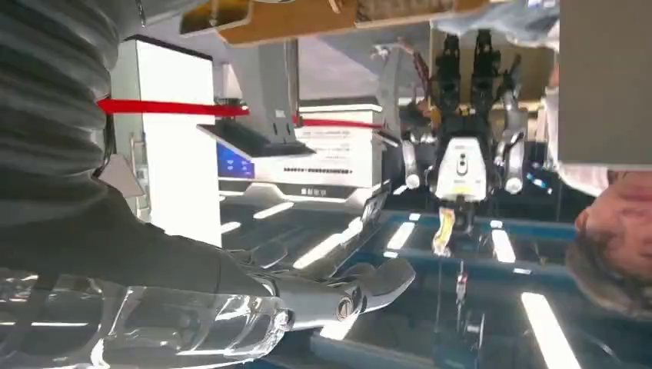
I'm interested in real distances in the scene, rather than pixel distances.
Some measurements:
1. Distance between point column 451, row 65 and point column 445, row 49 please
About 0.160 metres
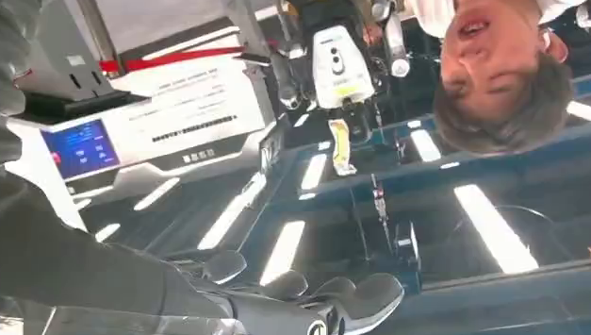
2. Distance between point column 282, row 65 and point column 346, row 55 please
About 0.369 metres
